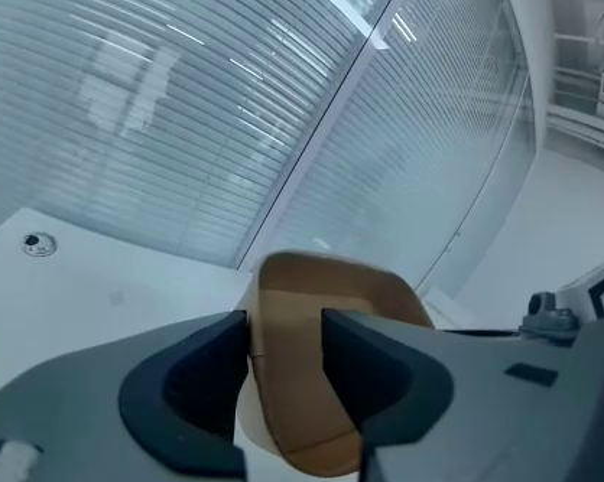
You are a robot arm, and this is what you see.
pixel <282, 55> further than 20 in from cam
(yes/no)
No

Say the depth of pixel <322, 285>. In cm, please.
15.5 cm

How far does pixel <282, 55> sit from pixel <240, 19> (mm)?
110 mm

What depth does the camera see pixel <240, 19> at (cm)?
26.7 cm

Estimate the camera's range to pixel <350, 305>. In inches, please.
6.5 in

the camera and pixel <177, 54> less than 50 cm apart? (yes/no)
Yes

